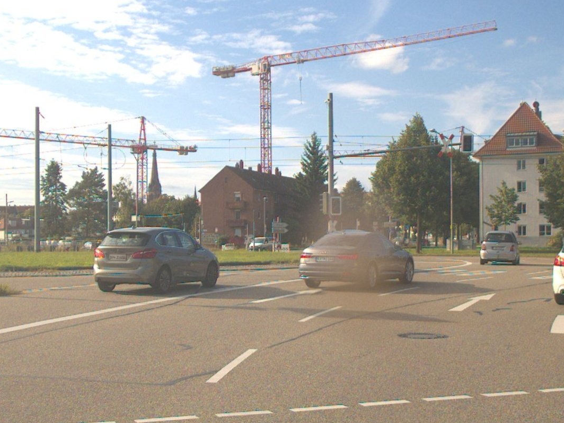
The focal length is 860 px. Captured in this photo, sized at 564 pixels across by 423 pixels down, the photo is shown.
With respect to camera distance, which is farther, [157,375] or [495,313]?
[495,313]

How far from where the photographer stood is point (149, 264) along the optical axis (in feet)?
66.2

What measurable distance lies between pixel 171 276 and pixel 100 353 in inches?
412

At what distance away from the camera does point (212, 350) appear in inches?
434

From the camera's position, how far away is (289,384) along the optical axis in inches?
343

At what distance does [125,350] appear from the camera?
10.9 meters

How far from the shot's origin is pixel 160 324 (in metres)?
14.1

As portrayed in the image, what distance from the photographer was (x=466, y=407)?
7703mm

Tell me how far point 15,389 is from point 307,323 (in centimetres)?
690

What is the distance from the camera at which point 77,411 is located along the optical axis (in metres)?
7.23

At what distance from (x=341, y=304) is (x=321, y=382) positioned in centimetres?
924

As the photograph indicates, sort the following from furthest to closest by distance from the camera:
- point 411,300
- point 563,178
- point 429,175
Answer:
point 429,175 > point 563,178 > point 411,300

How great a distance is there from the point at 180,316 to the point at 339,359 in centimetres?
562

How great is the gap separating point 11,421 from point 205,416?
1566mm

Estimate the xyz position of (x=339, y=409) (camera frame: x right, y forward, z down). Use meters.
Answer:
(0.51, 7.63, 1.69)

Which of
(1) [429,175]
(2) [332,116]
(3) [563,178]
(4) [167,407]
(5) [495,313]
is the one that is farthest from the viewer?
(1) [429,175]

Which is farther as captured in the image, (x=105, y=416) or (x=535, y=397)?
(x=535, y=397)

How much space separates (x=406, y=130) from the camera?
79.3m

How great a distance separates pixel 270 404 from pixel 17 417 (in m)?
2.19

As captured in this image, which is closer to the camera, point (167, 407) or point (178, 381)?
point (167, 407)

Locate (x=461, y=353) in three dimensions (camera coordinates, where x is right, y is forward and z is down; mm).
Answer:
(2294, 10967, 1730)

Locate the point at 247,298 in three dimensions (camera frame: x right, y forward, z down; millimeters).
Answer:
(-777, 19097, 1859)

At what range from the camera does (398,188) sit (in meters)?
77.0
